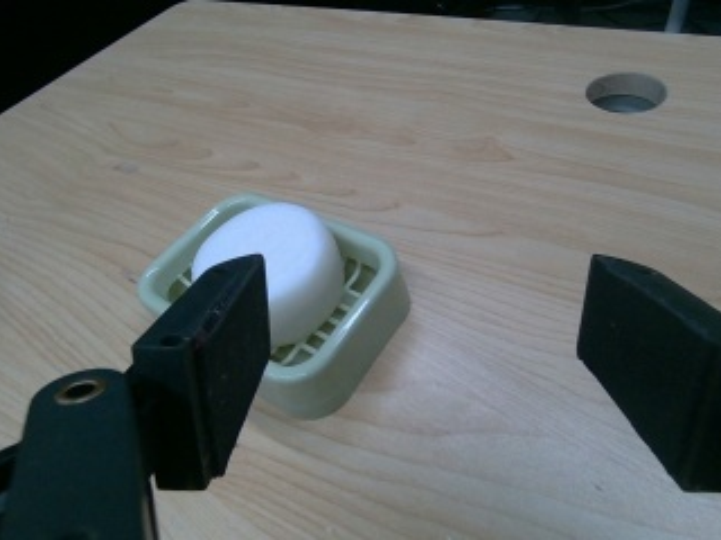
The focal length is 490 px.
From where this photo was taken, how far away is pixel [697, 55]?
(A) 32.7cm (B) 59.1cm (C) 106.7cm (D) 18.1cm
A
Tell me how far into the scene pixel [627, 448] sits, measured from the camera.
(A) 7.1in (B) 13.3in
A
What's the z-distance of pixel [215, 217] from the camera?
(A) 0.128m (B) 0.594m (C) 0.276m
C
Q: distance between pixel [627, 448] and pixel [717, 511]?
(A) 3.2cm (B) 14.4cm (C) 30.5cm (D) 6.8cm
A
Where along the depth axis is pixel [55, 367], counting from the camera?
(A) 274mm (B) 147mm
A
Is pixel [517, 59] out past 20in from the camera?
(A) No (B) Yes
A
